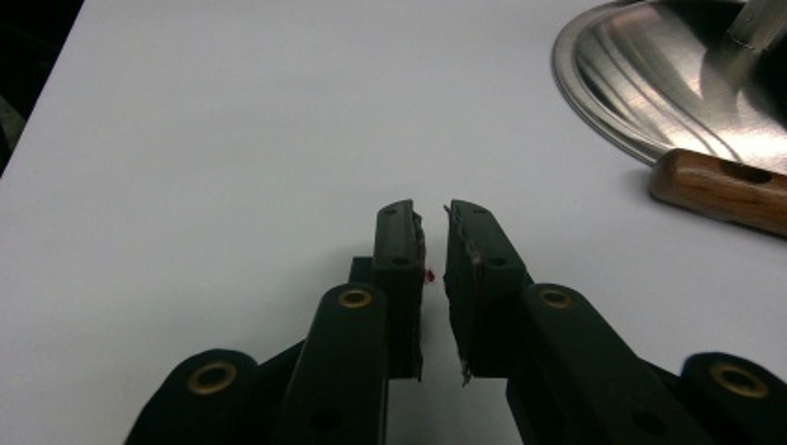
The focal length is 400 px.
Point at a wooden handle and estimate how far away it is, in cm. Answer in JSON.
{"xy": [717, 191], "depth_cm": 12.9}
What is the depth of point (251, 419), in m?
0.055
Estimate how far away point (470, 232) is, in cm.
8.5
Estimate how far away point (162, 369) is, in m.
0.113
